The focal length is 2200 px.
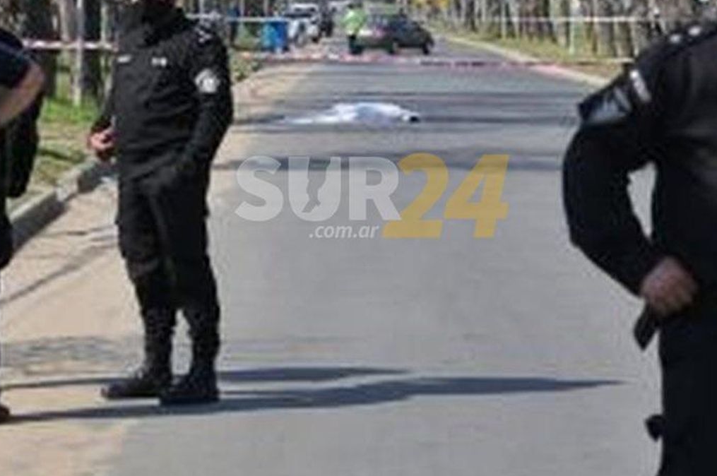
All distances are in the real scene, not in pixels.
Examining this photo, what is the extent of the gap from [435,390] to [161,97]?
1730 millimetres

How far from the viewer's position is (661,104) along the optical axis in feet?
15.1

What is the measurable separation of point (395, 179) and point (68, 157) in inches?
134

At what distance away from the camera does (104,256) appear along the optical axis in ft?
48.3

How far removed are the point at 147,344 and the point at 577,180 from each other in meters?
4.63

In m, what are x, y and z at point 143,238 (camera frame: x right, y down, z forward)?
(-0.87, 0.00, 8.94)

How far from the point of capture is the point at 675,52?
4610 millimetres

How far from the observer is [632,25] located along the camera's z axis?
64843 mm

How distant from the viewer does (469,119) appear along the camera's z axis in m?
31.2

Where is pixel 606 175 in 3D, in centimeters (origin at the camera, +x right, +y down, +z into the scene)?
(52, -13, 465)

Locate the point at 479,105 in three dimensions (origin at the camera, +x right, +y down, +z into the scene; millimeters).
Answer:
(1951, -2139, 35548)

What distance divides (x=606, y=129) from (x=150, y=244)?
452 cm

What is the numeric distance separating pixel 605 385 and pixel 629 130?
16.0 feet

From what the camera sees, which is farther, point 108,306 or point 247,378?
point 108,306

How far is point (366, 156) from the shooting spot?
2335cm

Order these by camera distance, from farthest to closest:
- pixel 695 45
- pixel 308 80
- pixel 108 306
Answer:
pixel 308 80
pixel 108 306
pixel 695 45

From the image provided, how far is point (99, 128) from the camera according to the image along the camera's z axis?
930 cm

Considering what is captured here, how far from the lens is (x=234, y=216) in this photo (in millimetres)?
17350

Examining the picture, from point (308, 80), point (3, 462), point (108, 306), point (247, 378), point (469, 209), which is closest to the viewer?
point (3, 462)

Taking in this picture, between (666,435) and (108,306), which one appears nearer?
(666,435)

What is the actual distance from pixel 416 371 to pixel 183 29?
199 cm

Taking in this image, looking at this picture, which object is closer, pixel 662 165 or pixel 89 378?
pixel 662 165

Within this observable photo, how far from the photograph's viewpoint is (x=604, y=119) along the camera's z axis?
4637 mm
